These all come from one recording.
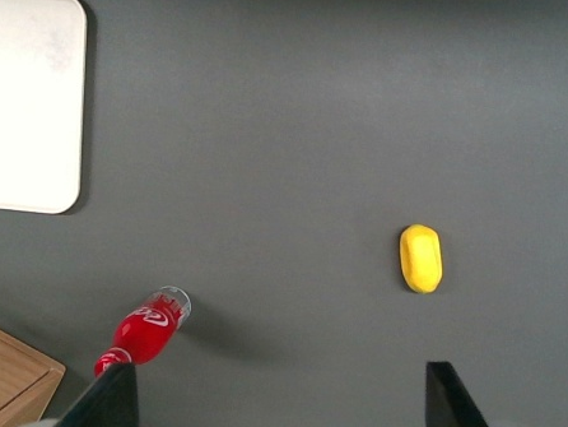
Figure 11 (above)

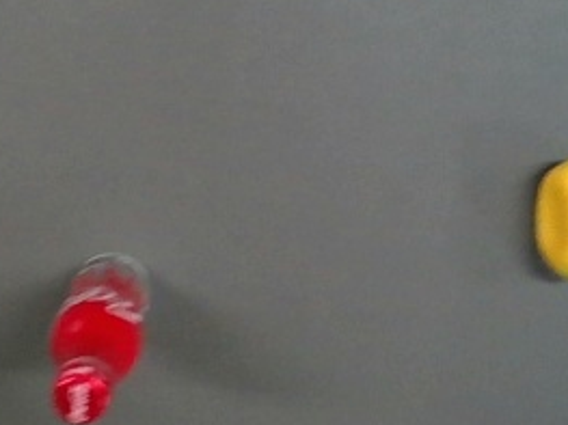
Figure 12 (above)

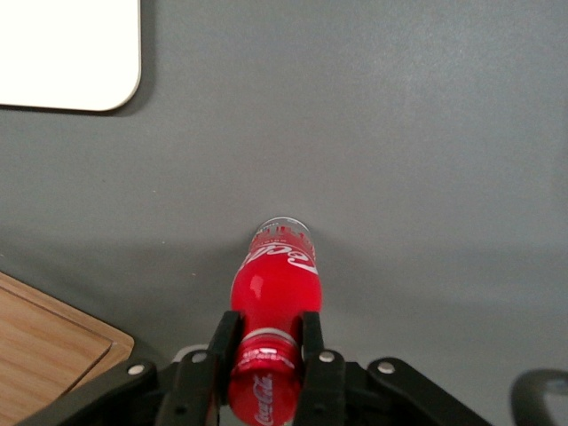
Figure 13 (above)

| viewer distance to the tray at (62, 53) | 0.269 m. |
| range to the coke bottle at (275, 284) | 0.168 m. |
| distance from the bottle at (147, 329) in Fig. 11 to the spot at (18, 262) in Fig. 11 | 0.242 m. |
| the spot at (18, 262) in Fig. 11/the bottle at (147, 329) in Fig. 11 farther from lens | The spot at (18, 262) in Fig. 11. |
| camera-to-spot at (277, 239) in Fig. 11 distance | 0.616 m. |
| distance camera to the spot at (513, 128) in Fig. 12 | 0.592 m. |
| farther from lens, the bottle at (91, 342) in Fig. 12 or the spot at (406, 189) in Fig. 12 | The spot at (406, 189) in Fig. 12. |
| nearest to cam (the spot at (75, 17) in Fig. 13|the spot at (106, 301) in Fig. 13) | The spot at (75, 17) in Fig. 13. |
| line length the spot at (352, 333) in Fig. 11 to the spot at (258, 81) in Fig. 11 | 0.336 m. |
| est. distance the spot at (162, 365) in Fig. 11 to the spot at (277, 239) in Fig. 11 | 0.224 m. |
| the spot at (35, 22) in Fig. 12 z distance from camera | 0.530 m. |
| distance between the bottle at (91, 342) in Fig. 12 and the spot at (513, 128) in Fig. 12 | 0.324 m. |
